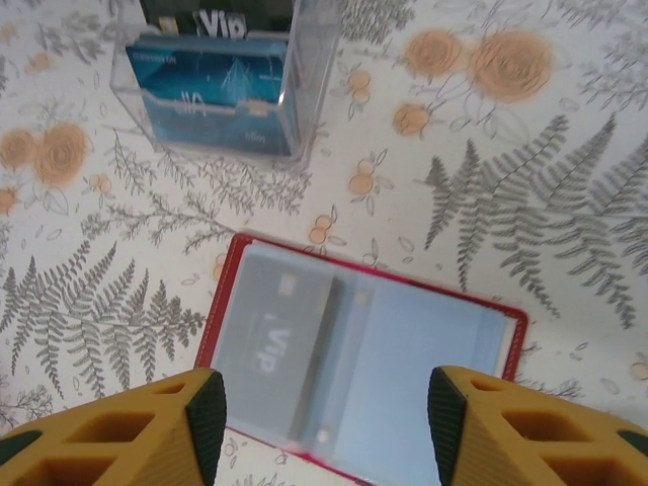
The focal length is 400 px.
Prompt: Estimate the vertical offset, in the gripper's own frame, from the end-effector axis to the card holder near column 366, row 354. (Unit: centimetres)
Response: 6.6 cm down

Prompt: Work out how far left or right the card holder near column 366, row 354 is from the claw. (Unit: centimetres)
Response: 2.0 cm to the right

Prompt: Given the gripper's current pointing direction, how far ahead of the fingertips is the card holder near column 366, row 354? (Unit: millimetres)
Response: about 85 mm

